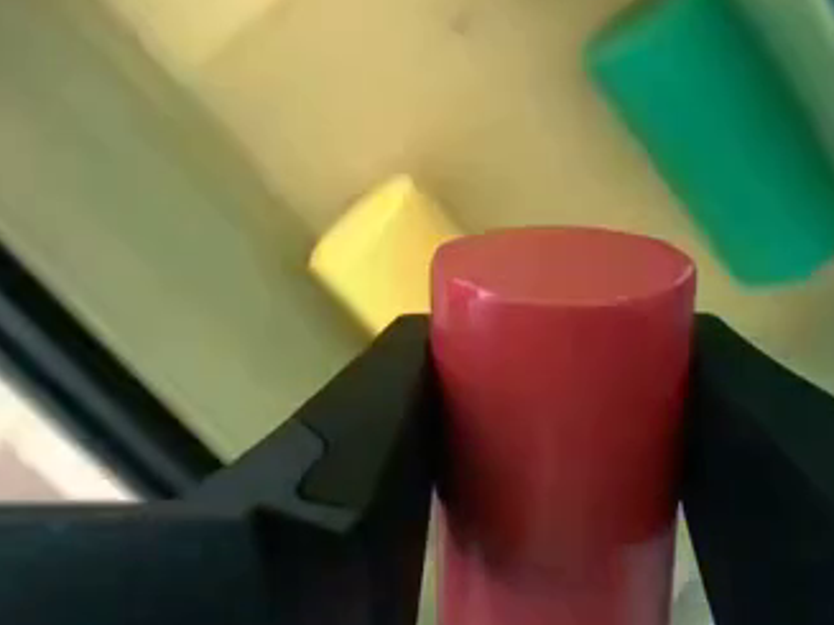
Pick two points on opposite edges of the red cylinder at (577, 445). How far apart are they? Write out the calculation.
Physical size: about 2.5 cm
Edge pixels: (447, 445), (682, 445)
Size in the image = 682 - 447 = 235 px
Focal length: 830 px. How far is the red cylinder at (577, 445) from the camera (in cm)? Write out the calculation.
Depth = focal length * physical size / size in the image = 830 * 2.5 / 235 = 8.8 cm
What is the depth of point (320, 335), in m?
0.197
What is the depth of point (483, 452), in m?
0.088
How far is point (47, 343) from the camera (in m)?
0.210
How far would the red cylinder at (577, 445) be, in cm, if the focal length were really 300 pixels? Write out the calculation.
Depth = focal length * physical size / size in the image = 300 * 2.5 / 235 = 3.2 cm
